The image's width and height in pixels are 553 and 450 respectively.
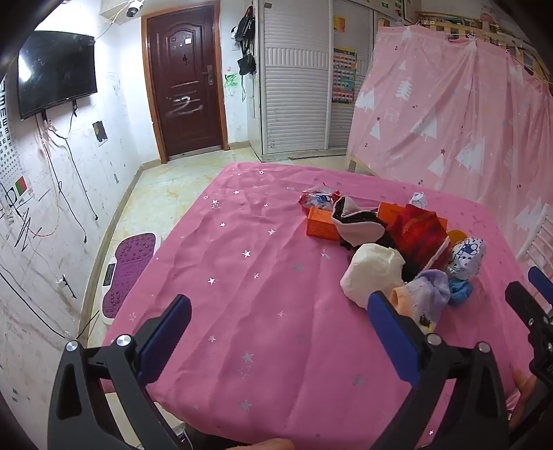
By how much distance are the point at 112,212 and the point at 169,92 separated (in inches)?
61.25

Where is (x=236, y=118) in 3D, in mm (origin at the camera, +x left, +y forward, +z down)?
(518, 2309, -1448)

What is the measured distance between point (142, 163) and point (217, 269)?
2.845 m

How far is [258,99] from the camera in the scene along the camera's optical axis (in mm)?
1759

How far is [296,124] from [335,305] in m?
2.212

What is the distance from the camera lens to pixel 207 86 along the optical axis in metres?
1.965

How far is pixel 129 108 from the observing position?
1714 millimetres

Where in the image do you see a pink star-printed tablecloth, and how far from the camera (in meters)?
(263,263), 0.218 meters

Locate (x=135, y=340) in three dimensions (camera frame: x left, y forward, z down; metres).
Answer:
(0.058, 0.064, 0.042)

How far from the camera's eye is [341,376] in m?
0.132

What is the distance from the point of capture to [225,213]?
282mm

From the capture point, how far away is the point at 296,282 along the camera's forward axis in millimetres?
200

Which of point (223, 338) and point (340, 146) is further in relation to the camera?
point (340, 146)

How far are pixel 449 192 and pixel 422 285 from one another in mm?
1258

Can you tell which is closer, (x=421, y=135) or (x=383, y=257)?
(x=383, y=257)

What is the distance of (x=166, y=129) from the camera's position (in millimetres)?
2127

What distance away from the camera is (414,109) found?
102.6 cm

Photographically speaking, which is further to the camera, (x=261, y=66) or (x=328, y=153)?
(x=328, y=153)
